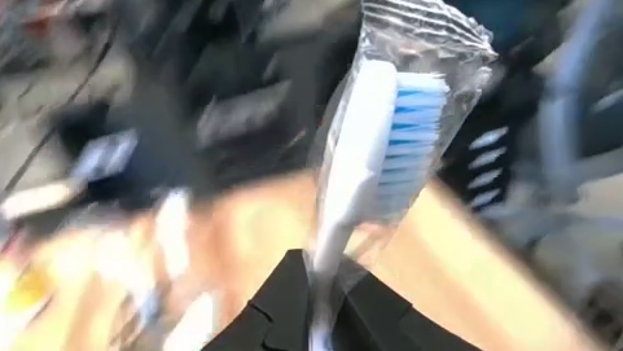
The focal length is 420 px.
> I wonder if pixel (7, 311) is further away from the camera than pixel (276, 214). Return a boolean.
false
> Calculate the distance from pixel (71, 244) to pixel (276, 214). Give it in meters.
0.313 m
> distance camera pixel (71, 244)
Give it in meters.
0.601 m
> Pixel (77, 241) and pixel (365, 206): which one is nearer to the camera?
pixel (365, 206)
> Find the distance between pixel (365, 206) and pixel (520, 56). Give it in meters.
0.758 m
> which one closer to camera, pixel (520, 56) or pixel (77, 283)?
pixel (77, 283)
